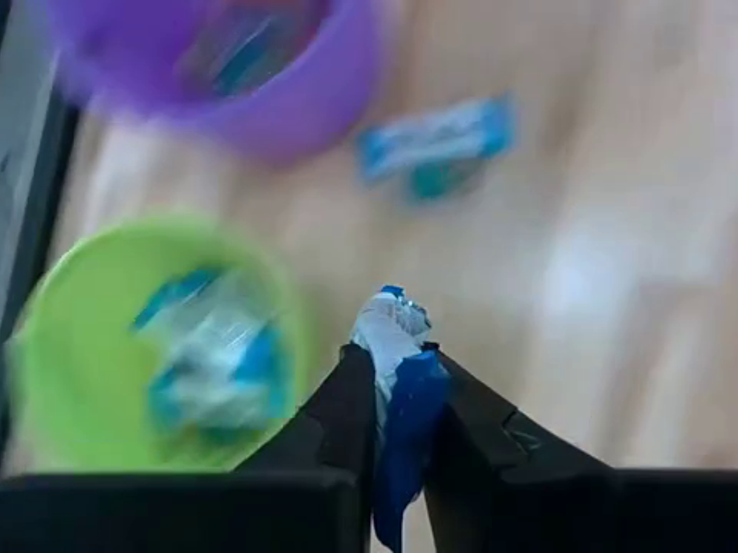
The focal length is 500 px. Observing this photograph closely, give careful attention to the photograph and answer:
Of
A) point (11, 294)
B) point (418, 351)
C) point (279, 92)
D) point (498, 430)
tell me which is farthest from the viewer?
point (11, 294)

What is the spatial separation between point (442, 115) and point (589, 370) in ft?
0.610

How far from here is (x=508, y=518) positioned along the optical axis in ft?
0.192

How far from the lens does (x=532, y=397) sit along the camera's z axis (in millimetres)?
317

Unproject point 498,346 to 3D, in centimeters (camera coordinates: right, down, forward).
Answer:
(8.3, 4.5, 32.2)

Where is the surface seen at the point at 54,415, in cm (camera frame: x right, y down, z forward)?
(-16.8, 7.5, 25.7)

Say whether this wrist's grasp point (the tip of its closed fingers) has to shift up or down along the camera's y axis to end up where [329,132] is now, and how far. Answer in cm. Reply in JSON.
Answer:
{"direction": "up", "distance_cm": 10.9}

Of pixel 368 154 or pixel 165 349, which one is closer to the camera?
pixel 165 349

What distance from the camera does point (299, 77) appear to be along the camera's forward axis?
21.4 cm

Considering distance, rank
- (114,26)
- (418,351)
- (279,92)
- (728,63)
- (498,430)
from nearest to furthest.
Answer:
(498,430) < (418,351) < (279,92) < (114,26) < (728,63)

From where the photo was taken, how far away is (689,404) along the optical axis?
304mm

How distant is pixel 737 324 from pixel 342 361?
303mm

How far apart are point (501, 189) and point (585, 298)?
86 mm

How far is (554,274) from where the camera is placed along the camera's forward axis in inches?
12.58

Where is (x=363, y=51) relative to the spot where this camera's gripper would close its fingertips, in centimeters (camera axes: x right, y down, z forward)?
(-0.9, -14.0, 15.6)

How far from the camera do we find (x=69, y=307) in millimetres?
263

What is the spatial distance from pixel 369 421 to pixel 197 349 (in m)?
0.244

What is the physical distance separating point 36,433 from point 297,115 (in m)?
0.211

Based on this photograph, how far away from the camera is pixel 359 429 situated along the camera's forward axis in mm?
69

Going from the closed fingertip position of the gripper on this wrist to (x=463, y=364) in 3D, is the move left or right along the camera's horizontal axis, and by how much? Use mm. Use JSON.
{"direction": "right", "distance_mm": 55}

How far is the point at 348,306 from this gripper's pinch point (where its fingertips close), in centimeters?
23.0

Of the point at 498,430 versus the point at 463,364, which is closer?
the point at 498,430

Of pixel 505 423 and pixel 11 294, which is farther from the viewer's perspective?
pixel 11 294

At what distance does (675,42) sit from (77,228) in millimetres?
433

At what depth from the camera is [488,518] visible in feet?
0.211

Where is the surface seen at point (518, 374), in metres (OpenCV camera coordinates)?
(0.095, 0.062, 0.320)

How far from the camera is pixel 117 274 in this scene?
10.80 inches
